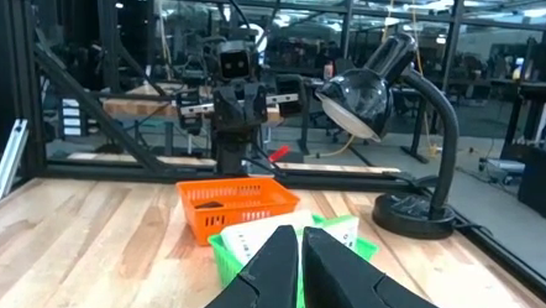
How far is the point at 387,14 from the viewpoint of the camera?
165.16 inches

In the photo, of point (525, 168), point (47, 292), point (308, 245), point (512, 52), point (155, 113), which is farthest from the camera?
point (512, 52)

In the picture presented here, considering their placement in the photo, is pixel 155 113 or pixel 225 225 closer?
pixel 225 225

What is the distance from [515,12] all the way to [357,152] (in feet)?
7.418

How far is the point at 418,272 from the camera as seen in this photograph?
1.632 ft

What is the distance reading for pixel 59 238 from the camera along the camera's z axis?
20.58 inches

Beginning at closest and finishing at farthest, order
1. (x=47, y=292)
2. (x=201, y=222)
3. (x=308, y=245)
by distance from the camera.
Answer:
1. (x=308, y=245)
2. (x=47, y=292)
3. (x=201, y=222)

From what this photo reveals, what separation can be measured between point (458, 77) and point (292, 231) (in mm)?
4816

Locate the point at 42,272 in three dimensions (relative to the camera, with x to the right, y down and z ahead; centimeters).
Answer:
(-25.9, 13.3, 43.8)

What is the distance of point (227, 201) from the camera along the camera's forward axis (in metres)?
0.635

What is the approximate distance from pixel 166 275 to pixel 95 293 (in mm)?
78

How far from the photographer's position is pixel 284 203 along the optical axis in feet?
1.860

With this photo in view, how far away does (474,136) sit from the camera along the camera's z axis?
4.472m

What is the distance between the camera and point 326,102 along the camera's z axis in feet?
2.052

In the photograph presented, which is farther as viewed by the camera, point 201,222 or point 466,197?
point 466,197

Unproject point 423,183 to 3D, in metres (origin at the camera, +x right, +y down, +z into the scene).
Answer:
(0.296, 0.059, 0.790)

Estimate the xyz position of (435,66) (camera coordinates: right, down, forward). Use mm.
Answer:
(1737, -932, 4353)

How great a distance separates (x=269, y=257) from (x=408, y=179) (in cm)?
78.7

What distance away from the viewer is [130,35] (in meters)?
2.814

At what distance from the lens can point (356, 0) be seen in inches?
164.24

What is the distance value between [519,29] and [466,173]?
166.9cm

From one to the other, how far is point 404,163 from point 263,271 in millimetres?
3692

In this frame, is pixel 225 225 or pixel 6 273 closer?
pixel 6 273
